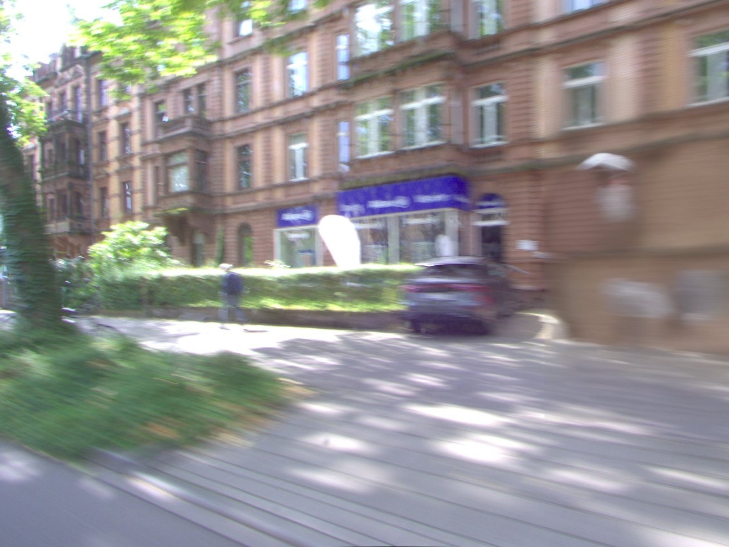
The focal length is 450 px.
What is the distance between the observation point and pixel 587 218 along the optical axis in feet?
47.5

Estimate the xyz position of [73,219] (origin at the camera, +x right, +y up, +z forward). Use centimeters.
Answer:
(-1914, 337, 3088)

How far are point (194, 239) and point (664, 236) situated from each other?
73.1ft

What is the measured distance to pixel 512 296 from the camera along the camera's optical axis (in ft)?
40.4

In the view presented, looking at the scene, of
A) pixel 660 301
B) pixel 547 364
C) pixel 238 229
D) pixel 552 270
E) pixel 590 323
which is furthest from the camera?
pixel 238 229

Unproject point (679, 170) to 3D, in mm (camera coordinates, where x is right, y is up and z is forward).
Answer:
(9161, 2870, 12507)

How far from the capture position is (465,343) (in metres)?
8.81

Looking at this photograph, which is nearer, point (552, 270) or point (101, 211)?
point (552, 270)

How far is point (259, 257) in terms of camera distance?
2245cm

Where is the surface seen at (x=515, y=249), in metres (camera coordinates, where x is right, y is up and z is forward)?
(5.18, 0.80, 15.01)

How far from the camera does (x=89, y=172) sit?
103ft

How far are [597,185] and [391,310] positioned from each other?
8.35 metres

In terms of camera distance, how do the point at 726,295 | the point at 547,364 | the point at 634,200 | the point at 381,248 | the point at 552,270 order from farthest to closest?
the point at 381,248 → the point at 552,270 → the point at 634,200 → the point at 726,295 → the point at 547,364

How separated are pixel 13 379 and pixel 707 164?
51.8 feet

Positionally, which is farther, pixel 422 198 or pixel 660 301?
pixel 422 198

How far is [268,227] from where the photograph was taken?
22.0 m

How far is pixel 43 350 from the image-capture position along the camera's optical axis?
6897 mm

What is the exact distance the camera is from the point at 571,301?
48.3 ft

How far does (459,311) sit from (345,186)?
31.4 ft

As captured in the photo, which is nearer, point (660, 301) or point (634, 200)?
point (660, 301)

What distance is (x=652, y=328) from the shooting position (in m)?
9.58

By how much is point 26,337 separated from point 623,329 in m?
11.4

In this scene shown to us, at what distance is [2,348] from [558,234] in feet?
48.1
